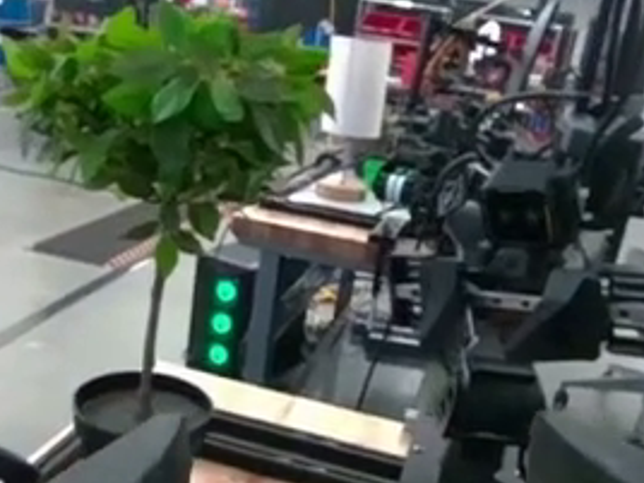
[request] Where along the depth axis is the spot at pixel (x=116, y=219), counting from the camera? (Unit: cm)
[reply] ~473.1 cm
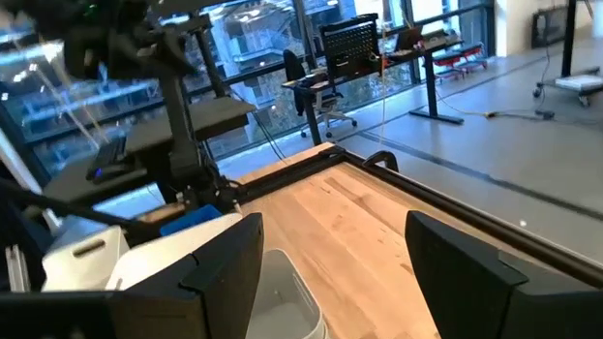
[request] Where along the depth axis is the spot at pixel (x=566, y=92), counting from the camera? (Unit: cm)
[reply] ~310.7 cm
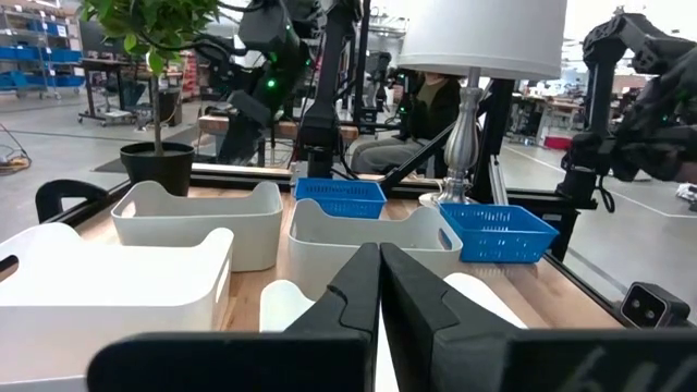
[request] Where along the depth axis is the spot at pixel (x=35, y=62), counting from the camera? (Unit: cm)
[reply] ~457.7 cm
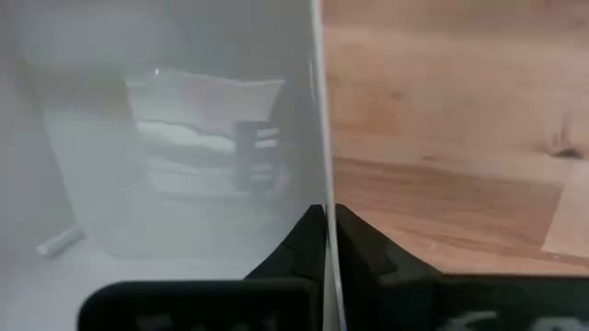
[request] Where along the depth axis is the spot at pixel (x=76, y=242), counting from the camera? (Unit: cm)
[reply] ~18.3 cm
